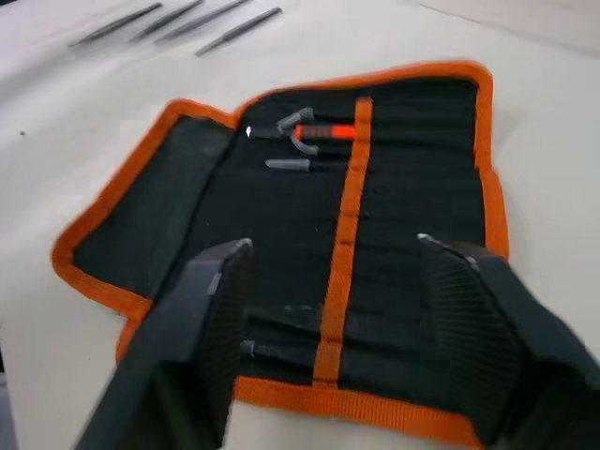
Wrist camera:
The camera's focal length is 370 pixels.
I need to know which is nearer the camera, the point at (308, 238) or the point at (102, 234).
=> point at (308, 238)
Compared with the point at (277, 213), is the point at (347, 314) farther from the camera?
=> Nope.
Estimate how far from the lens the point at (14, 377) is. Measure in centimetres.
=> 15.3
